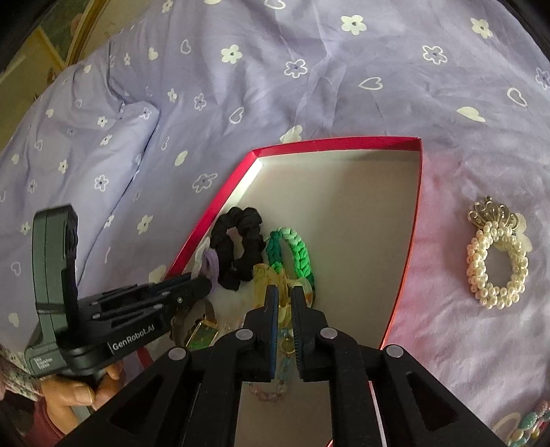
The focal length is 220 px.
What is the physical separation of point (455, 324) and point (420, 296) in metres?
0.032

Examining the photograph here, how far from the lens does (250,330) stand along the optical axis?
78 mm

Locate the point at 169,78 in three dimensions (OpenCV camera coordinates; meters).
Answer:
(-0.276, -0.383, 0.425)

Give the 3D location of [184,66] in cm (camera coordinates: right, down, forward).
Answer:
(-21.4, -37.4, 38.1)

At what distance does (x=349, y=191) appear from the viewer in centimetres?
18.3

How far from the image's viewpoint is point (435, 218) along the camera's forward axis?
130 mm

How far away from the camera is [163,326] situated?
0.370ft

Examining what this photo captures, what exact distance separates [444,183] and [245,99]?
34.6cm

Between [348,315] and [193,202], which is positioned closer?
[348,315]

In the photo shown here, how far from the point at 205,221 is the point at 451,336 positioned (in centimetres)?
25.1

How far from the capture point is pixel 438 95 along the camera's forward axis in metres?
0.175

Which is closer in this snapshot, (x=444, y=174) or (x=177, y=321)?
(x=444, y=174)

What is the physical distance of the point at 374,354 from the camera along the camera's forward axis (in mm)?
64

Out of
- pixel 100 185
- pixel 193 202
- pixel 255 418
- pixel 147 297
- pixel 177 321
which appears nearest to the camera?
pixel 255 418

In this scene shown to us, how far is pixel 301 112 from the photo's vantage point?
0.949ft

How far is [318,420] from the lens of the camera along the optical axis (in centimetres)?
8.6

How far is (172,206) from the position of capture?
1.045ft

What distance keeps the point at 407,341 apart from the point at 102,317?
7.78 inches

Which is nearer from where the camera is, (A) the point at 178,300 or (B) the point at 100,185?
(A) the point at 178,300

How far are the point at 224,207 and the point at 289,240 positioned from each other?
0.116 m

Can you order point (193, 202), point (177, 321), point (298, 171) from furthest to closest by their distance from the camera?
point (193, 202)
point (298, 171)
point (177, 321)

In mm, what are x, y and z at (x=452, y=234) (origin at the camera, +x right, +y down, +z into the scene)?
(127, 6, 117)
